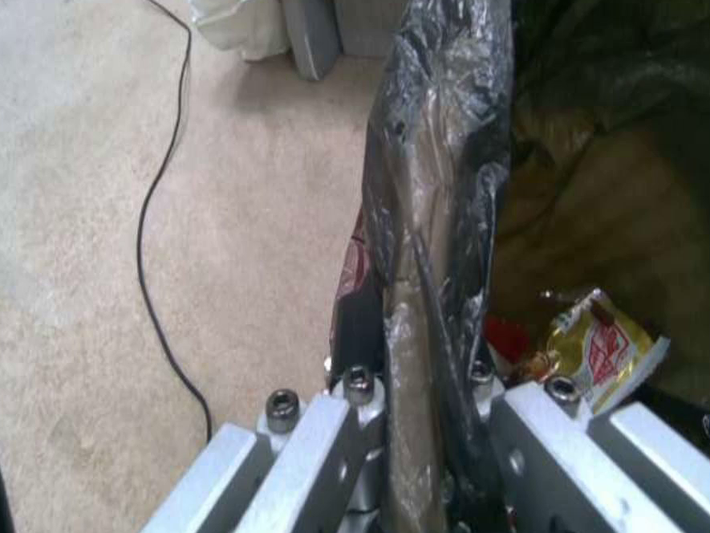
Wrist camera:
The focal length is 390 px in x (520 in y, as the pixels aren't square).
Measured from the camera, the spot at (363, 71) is 79.7 cm away.
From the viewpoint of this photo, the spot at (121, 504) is 48.2 cm away.
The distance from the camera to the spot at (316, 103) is 77.2 cm.
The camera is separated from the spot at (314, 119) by 75.2 cm.
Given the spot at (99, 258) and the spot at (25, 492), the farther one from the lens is the spot at (99, 258).
